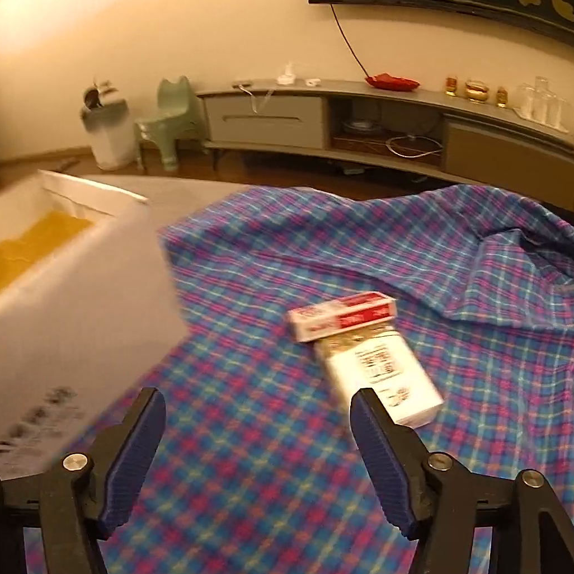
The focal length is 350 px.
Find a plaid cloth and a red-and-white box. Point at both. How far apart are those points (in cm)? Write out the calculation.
Plaid cloth: at (509, 316), depth ≈ 21.0 cm
Red-and-white box: at (342, 316), depth ≈ 22.3 cm
Gap across the image ≈ 13.6 cm
Depth gap = 22.3 − 21.0 = 1.3 cm
Total distance = √(gap across the image² + depth gap²) = √(13.6² + 1.3²) = 13.7 cm
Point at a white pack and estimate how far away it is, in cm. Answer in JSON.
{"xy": [386, 372], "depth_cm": 19.1}
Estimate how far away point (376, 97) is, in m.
1.062
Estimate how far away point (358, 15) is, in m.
1.081
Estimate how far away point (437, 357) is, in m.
0.221
